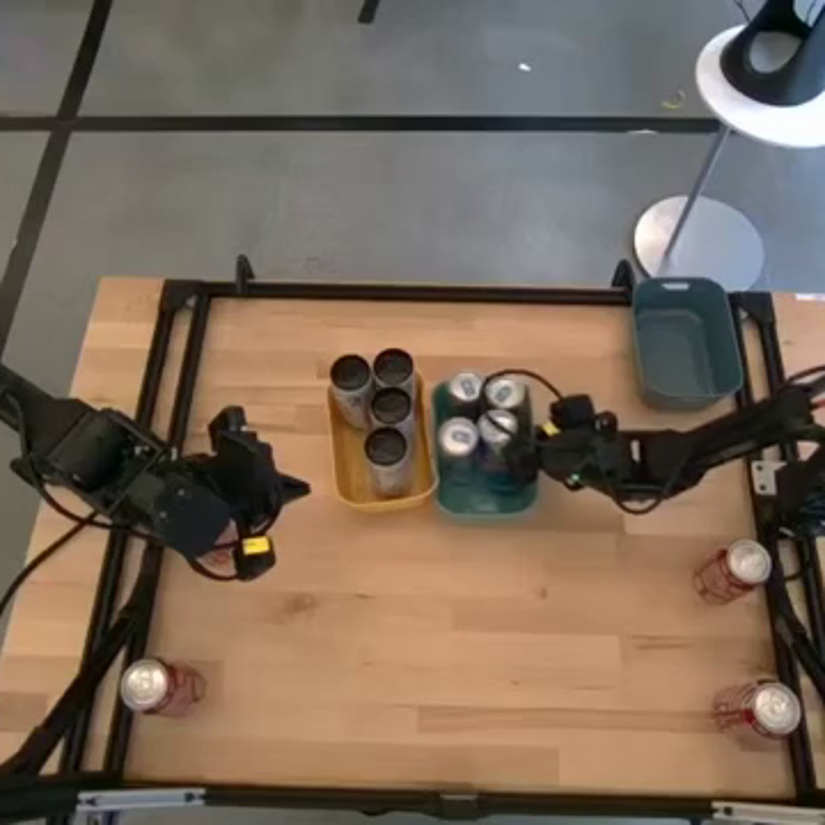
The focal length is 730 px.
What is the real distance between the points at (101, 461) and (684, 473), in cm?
60.7
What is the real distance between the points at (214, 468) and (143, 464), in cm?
8.1
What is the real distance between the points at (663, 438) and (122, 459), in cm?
58.2
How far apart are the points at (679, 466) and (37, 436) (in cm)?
65.2
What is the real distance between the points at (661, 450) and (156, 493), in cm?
55.1
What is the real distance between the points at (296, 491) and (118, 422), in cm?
21.1
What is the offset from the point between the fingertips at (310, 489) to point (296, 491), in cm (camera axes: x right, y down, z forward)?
-1.0, 0.0, -2.5
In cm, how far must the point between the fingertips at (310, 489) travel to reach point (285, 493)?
4.4
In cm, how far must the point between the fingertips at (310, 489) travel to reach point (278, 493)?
5.4
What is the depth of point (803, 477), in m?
0.895
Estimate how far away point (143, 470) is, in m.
0.652
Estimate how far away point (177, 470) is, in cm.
70.6
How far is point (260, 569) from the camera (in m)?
0.717
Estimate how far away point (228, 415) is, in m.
0.771
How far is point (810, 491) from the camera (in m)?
0.878
